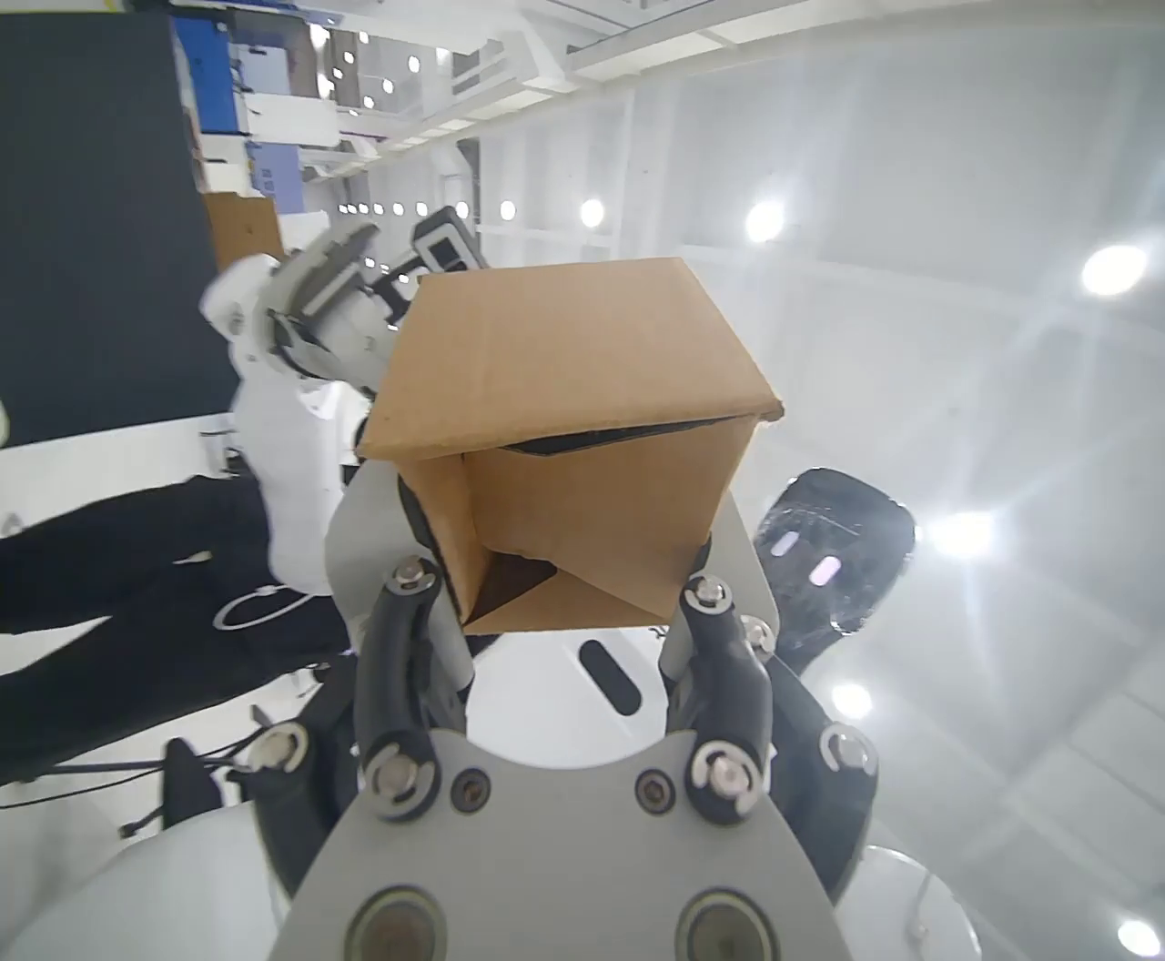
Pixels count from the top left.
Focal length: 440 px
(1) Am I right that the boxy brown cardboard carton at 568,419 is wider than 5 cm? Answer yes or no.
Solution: Yes.
